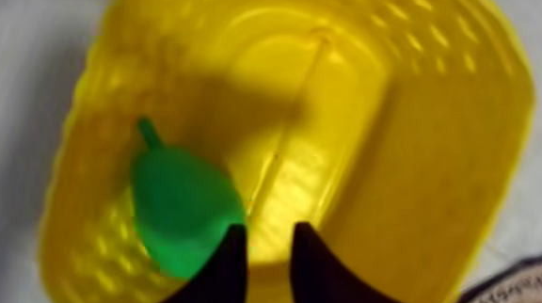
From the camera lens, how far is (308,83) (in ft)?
0.779

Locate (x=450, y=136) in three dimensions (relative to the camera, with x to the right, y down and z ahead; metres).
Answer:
(0.099, -0.008, 0.183)

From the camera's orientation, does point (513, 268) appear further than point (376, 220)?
Yes

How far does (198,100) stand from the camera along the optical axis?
0.227m

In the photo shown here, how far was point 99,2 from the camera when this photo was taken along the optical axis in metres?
0.224

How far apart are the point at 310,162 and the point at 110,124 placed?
133 mm

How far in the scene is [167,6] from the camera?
6.53 inches

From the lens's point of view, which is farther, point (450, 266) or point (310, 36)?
point (310, 36)

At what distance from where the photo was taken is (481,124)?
0.162 meters

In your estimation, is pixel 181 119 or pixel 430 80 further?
pixel 181 119

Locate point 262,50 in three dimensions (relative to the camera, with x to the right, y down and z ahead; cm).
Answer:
(-0.6, -6.6, 23.0)

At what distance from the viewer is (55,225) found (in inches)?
5.54

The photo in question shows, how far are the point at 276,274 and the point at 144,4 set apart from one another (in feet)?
0.633

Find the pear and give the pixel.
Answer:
[180, 211]

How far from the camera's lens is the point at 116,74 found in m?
0.151

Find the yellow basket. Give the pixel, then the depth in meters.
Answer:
(449, 145), 0.183 meters

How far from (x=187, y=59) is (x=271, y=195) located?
0.103 metres

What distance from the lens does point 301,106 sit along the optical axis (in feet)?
0.784

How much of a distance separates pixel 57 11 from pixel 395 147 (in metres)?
0.259
